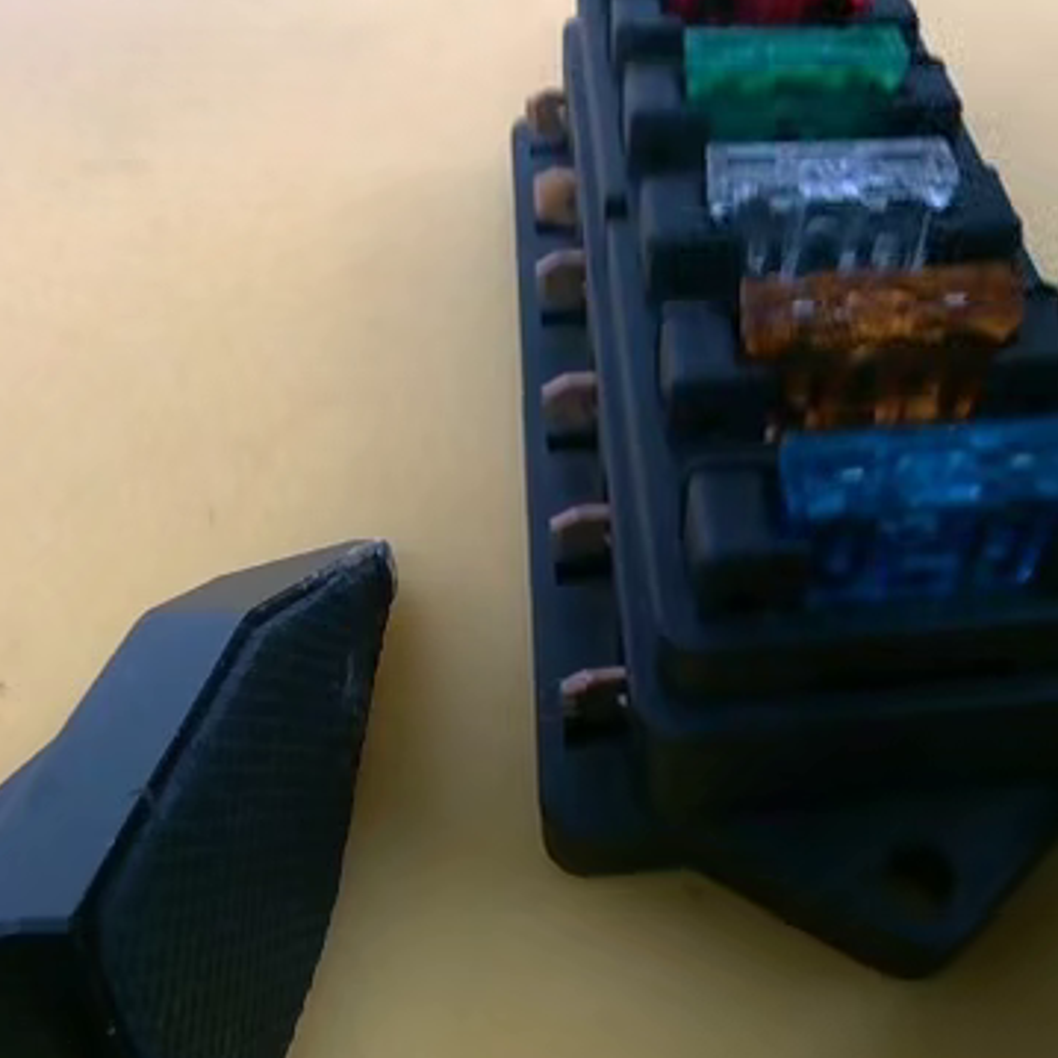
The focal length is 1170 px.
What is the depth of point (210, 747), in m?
0.067
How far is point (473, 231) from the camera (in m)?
0.141
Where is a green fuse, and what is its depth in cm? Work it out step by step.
Position in the image: (770, 83)
Edges: (688, 84), (903, 81)
Size in the image = √((903 − 688)² + (84 − 81)²) = 215 px
Real size ≈ 2.1 cm
Depth = focal length × real size / size in the image = 1170 × 2.1 / 215 = 11.4 cm
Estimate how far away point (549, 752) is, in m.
0.087
